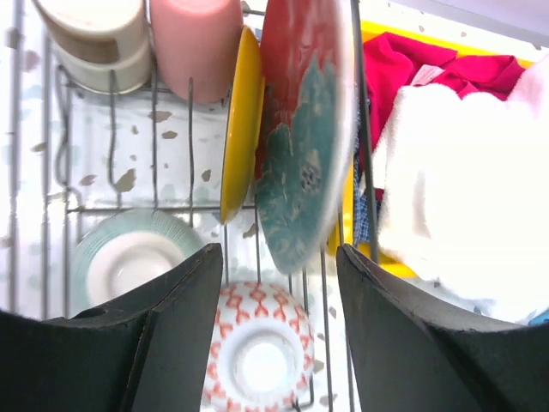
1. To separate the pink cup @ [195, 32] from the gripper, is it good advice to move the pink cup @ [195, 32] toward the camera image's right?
no
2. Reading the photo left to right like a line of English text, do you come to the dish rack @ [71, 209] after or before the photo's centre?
before
